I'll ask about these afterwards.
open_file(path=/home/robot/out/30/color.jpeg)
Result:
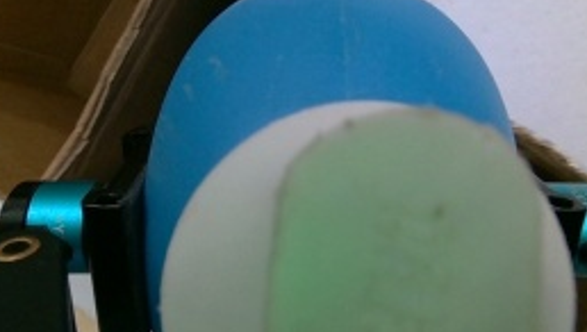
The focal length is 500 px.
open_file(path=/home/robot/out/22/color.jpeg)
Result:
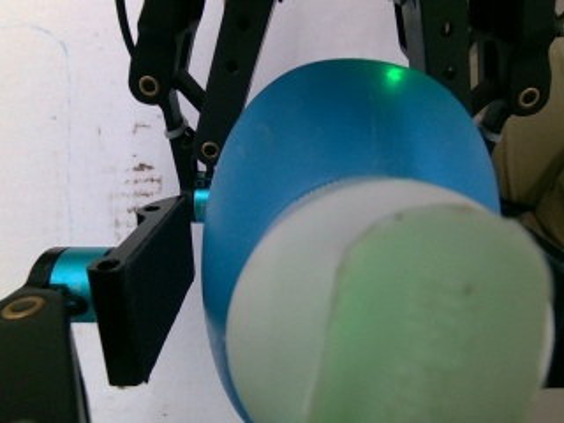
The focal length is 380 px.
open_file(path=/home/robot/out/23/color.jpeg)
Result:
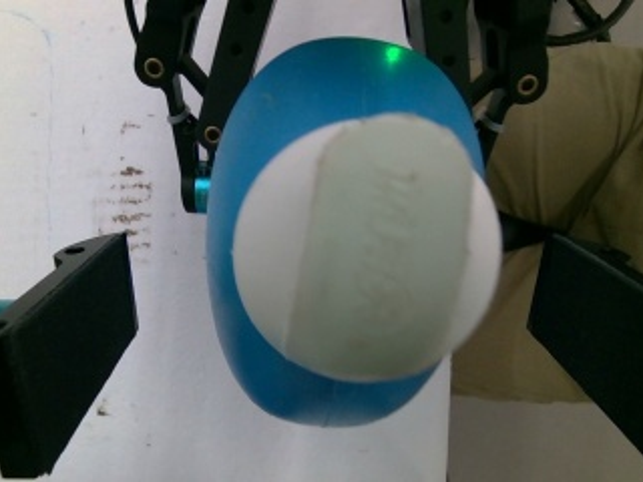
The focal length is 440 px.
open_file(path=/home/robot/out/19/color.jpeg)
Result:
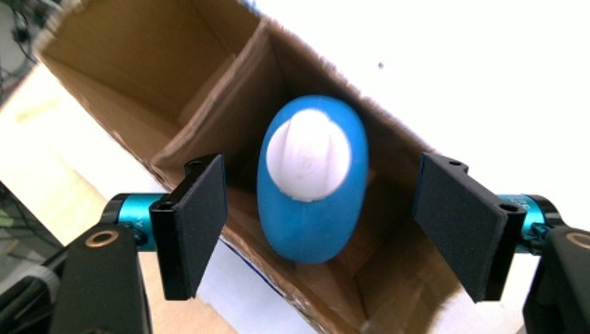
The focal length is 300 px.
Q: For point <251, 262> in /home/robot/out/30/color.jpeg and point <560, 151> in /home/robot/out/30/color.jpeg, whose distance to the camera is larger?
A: Point <560, 151> in /home/robot/out/30/color.jpeg
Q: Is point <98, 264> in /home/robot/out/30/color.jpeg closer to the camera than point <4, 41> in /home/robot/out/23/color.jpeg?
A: Yes
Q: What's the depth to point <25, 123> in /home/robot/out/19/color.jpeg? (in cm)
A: About 36.4 centimeters
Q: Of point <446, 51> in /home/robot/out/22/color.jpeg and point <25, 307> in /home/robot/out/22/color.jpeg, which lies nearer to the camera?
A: Point <25, 307> in /home/robot/out/22/color.jpeg
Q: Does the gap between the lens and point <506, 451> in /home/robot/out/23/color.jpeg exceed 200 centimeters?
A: No
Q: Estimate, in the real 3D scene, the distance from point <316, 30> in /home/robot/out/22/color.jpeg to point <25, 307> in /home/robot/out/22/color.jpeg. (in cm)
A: About 30.1 centimeters
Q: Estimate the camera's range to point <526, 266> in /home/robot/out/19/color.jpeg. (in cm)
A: About 28.4 centimeters
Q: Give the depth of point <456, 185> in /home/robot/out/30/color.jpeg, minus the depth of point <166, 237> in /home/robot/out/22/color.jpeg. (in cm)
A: -2.6 centimeters
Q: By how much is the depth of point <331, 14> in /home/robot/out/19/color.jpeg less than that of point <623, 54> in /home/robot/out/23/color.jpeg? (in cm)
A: 11.9 centimeters
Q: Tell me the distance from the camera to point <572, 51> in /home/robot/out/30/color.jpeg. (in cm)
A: About 28.0 centimeters
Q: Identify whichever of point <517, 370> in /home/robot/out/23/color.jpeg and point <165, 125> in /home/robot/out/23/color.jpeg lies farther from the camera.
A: Point <517, 370> in /home/robot/out/23/color.jpeg
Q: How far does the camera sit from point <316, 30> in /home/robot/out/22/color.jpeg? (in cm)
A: About 30.9 centimeters
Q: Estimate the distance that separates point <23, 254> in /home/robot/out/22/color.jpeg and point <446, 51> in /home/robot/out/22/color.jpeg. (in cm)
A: About 34.7 centimeters
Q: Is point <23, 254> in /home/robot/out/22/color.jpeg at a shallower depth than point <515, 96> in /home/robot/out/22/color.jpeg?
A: No
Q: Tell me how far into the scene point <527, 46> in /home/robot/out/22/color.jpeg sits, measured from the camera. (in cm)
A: About 9.6 centimeters
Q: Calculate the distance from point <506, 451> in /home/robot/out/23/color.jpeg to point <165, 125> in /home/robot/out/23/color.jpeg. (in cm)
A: About 104.0 centimeters
